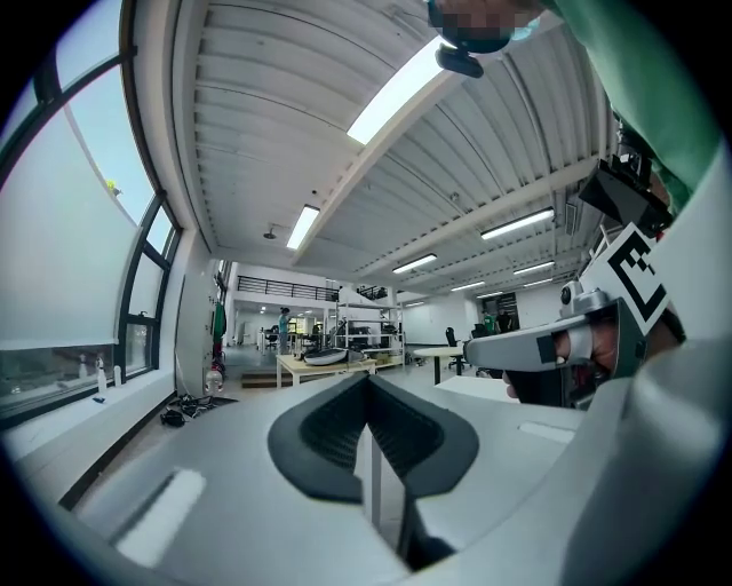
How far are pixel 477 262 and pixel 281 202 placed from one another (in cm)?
488.6

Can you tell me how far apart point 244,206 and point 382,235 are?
2.41 m

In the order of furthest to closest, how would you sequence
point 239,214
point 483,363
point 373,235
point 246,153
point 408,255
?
point 408,255, point 373,235, point 239,214, point 246,153, point 483,363

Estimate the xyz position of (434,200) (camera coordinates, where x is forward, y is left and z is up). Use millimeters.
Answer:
(2258, -996, 1334)

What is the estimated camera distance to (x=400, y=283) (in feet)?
17.59

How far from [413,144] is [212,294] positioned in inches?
133.94

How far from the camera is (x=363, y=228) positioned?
297.2 cm

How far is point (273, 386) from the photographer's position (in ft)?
9.07

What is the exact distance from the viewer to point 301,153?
1.48m

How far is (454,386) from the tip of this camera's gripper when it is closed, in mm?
1007

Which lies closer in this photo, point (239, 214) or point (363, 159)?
point (363, 159)

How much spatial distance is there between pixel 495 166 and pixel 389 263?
2881mm

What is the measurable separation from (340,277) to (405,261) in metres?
1.86

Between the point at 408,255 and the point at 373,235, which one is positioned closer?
the point at 373,235

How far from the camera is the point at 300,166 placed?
1.64 meters

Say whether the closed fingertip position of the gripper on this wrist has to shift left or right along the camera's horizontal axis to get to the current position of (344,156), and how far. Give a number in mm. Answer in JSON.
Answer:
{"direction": "left", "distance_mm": 233}

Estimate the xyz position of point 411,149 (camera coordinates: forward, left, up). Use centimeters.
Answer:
(147.9, -47.6, 149.9)

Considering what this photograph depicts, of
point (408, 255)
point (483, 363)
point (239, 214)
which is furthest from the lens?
point (408, 255)

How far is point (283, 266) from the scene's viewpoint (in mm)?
3839

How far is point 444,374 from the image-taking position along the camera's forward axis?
3.64m

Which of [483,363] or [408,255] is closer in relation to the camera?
[483,363]

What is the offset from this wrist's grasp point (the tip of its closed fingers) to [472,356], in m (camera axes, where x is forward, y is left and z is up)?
(0.032, -0.093, -0.008)

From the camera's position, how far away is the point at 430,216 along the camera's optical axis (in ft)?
8.60

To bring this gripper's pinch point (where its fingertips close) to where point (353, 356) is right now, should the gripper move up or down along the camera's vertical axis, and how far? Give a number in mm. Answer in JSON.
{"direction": "down", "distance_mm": 651}

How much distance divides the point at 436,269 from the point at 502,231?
108.49 inches

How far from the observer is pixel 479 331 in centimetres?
357.3

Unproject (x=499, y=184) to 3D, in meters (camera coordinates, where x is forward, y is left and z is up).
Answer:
(1.777, -1.814, 1.460)
